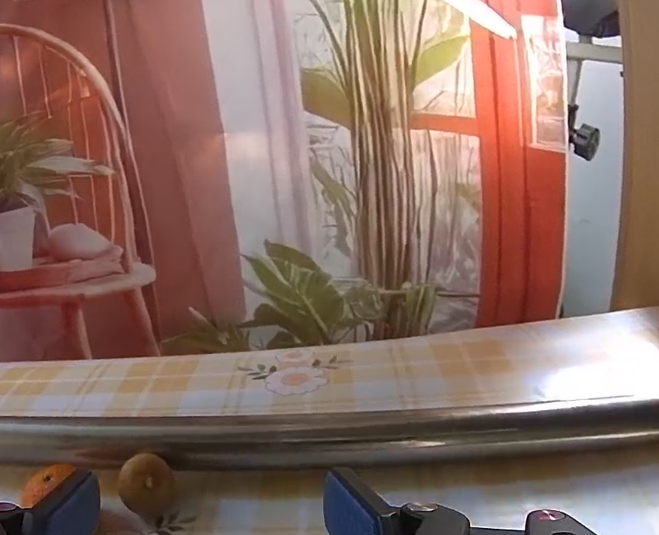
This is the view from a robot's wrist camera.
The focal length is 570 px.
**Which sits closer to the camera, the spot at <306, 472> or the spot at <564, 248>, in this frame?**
spot at <306, 472>

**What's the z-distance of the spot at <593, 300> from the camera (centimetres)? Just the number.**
74.4

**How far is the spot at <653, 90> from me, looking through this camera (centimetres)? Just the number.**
42.5

